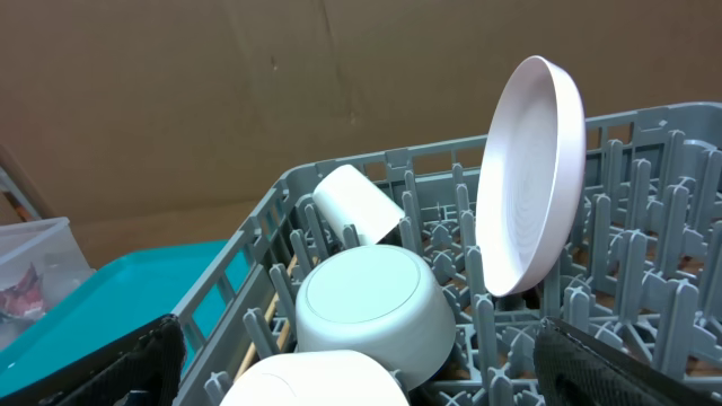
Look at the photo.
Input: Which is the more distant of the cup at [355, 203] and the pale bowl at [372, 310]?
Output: the cup
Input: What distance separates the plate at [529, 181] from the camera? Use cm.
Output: 29.5 centimeters
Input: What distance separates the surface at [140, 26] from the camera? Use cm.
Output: 58.8 centimeters
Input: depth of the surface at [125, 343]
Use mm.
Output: 74 millimeters
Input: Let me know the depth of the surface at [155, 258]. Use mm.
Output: 559 millimeters
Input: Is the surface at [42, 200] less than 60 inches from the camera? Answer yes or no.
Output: yes
